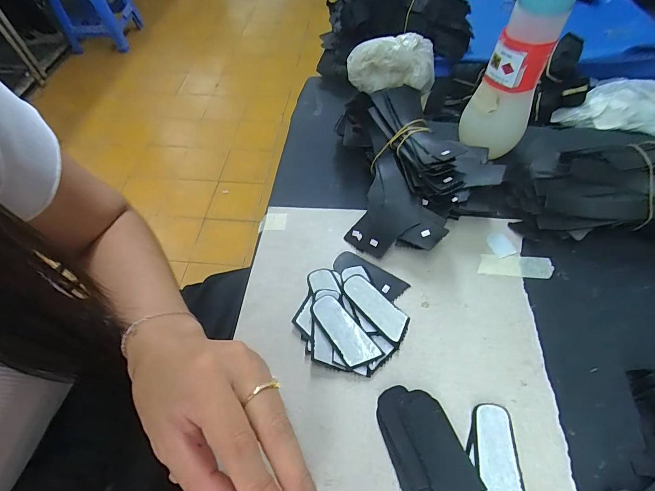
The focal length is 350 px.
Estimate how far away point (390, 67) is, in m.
0.44
